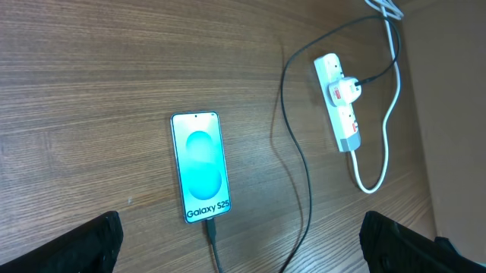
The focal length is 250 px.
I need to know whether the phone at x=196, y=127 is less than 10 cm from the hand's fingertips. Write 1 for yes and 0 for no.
0
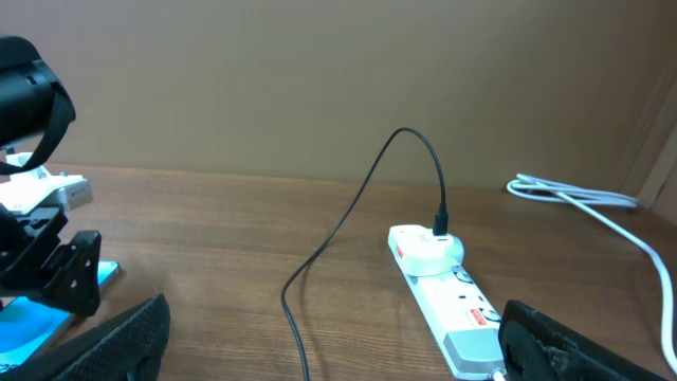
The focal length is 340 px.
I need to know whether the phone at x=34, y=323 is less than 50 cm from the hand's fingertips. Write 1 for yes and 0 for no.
1
